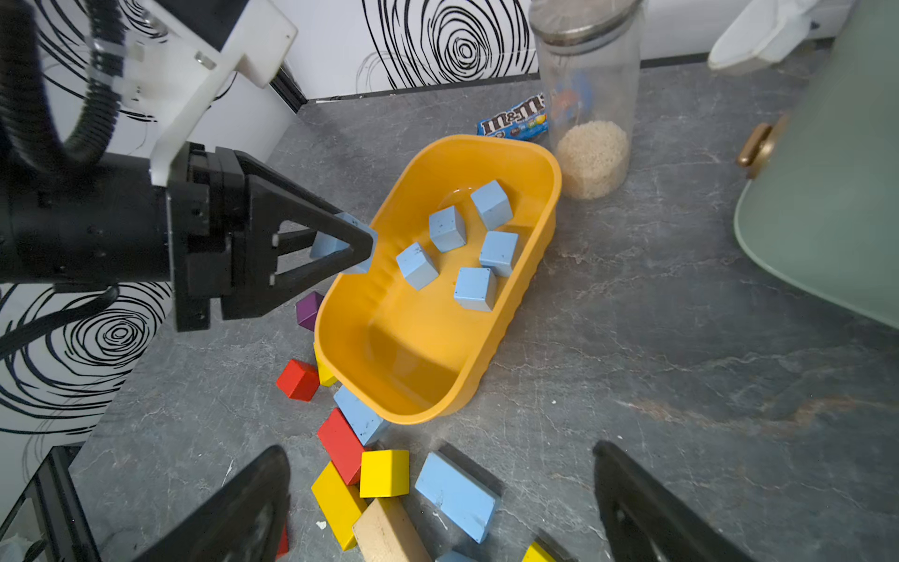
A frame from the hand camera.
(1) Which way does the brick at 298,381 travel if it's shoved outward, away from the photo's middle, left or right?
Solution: Left
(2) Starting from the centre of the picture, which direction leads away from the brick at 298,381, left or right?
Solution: Right
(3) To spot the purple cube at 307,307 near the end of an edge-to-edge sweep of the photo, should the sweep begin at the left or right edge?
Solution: Right
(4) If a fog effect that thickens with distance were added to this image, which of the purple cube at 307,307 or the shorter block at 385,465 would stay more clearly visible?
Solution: The shorter block
